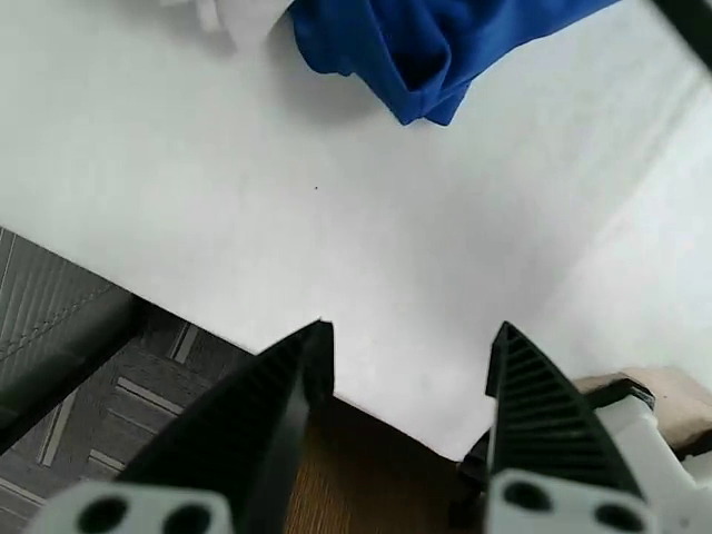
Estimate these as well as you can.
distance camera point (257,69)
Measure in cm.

Around 21.8 centimeters

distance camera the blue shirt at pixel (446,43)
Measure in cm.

Around 16.6 centimeters

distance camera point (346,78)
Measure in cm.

Around 21.5 centimeters

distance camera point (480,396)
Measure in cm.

Around 26.0 centimeters

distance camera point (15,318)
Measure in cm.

Around 78.1 centimeters

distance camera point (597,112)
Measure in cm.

Around 20.9 centimeters

